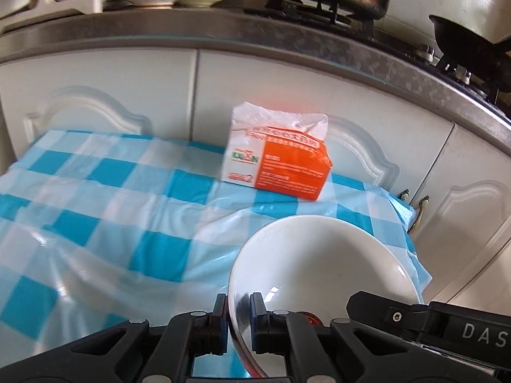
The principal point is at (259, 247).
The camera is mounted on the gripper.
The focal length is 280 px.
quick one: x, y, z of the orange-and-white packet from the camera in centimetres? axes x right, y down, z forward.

(3.8, -9.2, 30.8)

